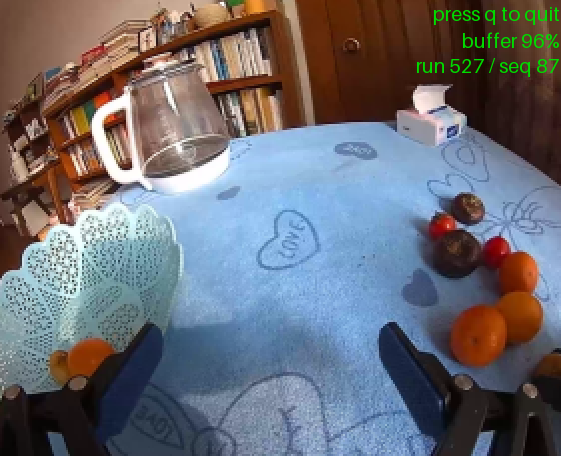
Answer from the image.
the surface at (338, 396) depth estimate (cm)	13.2
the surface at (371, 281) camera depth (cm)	20.0
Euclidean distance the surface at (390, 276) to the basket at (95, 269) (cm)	27.8
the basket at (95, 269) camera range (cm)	22.8
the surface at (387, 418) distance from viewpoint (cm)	11.5
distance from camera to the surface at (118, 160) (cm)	138.6
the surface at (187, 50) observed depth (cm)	94.9
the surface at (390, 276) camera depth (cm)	20.2
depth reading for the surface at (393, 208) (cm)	27.2
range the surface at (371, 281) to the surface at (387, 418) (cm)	10.6
